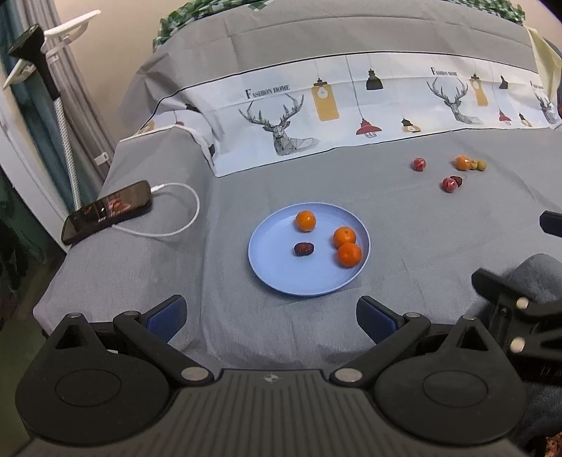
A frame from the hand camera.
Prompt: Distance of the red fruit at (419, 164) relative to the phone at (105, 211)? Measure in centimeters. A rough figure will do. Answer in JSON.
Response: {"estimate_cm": 63}

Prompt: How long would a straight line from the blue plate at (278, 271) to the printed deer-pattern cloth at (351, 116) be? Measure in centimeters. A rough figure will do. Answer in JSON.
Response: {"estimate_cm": 54}

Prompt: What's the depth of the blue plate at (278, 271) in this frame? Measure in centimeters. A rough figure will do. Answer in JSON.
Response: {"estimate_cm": 42}

